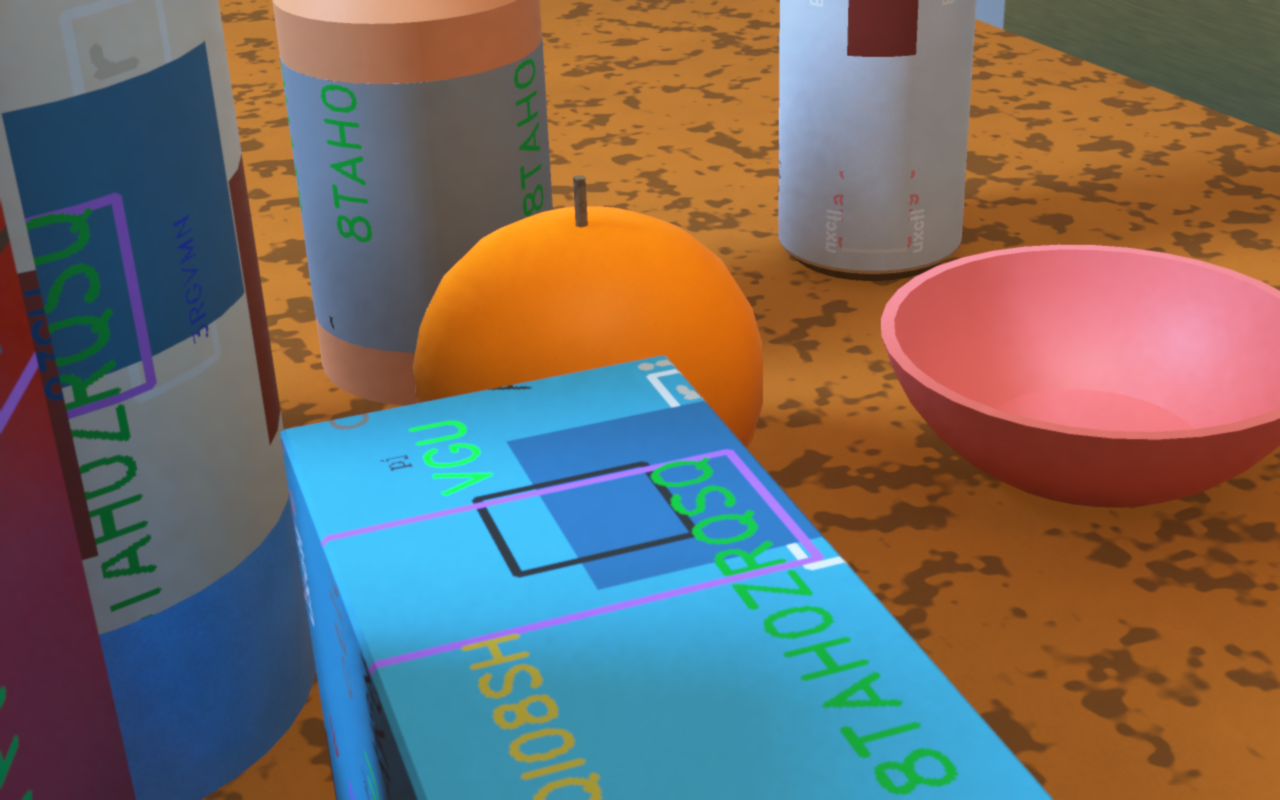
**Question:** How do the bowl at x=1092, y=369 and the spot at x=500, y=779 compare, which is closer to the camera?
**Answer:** The spot at x=500, y=779

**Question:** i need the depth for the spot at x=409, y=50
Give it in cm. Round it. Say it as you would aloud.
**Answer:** Thirty-eight centimetres

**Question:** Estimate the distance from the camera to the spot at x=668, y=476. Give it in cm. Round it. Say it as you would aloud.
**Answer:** Twenty-three centimetres

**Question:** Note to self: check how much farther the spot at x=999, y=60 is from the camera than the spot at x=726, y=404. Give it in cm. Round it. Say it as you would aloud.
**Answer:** Thirty-two centimetres

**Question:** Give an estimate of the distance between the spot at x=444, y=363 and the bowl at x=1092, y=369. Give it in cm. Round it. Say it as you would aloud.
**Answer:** Seventeen centimetres

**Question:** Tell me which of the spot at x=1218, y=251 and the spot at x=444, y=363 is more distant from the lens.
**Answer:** The spot at x=1218, y=251

